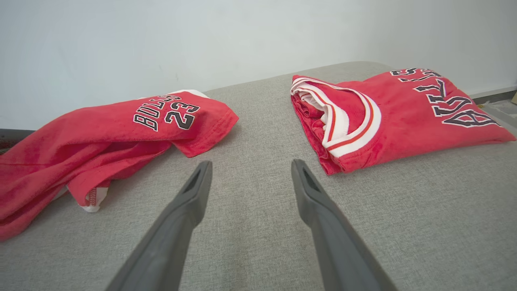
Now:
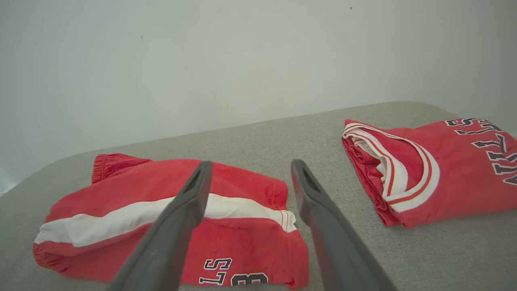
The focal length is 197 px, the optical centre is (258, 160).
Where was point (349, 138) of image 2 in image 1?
[297, 94]
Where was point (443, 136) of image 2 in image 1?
[387, 84]
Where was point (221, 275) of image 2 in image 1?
hidden
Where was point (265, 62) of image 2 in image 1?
[213, 22]
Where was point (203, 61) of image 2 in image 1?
[141, 23]
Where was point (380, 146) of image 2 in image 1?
[324, 97]
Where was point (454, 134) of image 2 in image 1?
[397, 82]
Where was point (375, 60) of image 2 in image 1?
[329, 20]
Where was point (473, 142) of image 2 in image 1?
[415, 87]
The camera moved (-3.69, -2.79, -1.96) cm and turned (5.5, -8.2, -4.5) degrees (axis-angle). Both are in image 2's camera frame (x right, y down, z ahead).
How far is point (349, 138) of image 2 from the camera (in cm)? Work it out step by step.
Same point in image 1: (297, 94)
Lens distortion: small
With the camera's turn undone = (297, 94) rotated by (-5.5, 8.2, 4.5) degrees = (330, 117)
Shift in y = 117 - 138 = -21 px
Pixels from centre = 117 - 160 = -43 px
Depth = (focal length × move down - pixels from centre × move ahead) / shift = (197 × (-2.79) - (-43) × (-1.96)) / (-21) = (-549.63 - 84.28) / (-21) = -633.91 / (-21) = 30.2 cm
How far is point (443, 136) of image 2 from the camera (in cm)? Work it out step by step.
Same point in image 1: (387, 84)
Lens distortion: too large to triangulate
Estimated depth ≈ 24.4 cm
